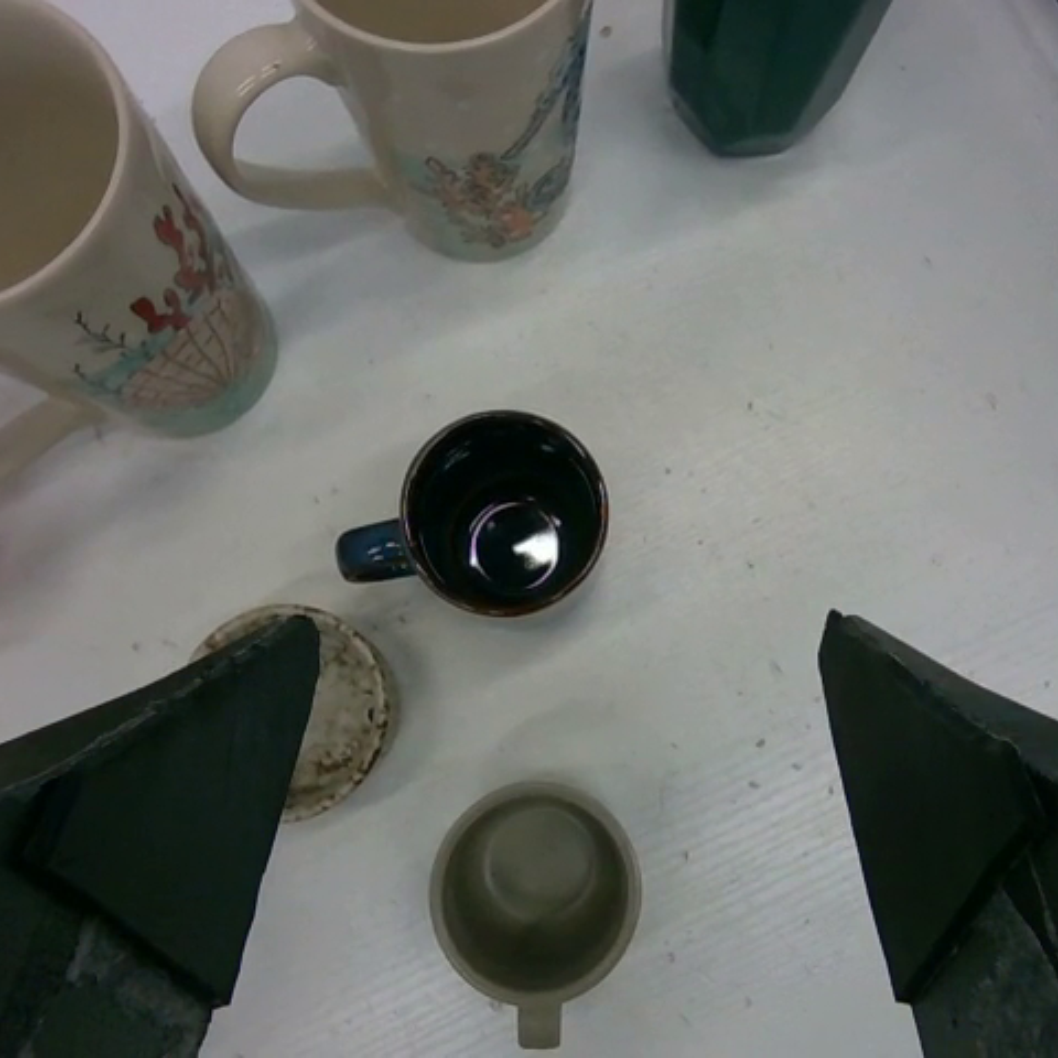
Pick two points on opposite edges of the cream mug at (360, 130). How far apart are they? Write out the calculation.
Actual span ≈ 11.9 cm
Edges: (195, 130), (576, 130)
Span in the image = 576 − 195 = 381 px
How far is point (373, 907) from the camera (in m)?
0.313
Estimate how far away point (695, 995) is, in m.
0.311
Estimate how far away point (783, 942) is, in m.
0.314
